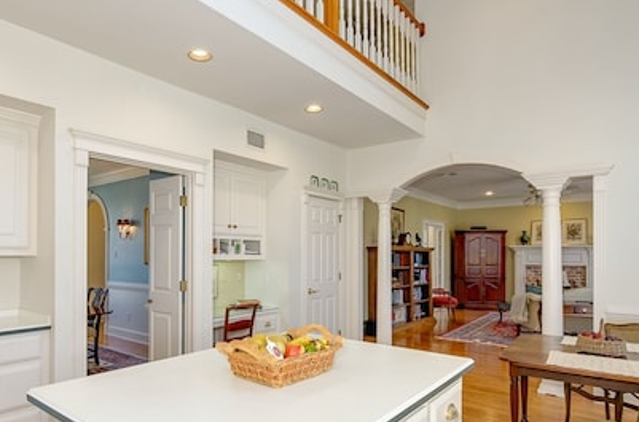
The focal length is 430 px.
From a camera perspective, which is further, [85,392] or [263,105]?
[263,105]

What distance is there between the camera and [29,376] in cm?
255

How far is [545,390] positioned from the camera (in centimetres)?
426

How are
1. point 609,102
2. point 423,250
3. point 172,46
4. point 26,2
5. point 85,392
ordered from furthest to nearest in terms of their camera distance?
point 423,250 > point 609,102 > point 172,46 > point 26,2 > point 85,392

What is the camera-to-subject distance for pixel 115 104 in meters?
3.14

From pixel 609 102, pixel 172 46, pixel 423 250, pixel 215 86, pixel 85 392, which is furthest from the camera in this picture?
pixel 423 250

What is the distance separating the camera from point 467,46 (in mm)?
5048

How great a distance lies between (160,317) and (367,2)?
350 cm

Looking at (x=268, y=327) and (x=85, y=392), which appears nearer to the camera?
(x=85, y=392)

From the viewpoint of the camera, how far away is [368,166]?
18.5 feet

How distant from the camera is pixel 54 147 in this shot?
2784 mm

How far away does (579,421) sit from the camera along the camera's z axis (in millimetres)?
3563

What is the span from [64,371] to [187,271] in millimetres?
1261

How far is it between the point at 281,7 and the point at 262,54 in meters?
0.31

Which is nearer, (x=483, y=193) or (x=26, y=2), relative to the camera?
(x=26, y=2)

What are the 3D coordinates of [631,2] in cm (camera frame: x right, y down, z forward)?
(277, -184, 430)

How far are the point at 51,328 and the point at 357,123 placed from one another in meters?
3.30

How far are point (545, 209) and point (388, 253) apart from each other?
1891 millimetres

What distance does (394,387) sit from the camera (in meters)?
1.50

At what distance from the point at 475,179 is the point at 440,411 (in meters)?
7.41

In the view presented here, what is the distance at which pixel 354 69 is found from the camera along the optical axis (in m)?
3.76

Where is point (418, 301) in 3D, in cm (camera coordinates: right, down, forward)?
(204, 194, 909)

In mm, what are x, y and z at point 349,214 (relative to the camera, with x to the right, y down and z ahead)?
(376, 68, 5761)
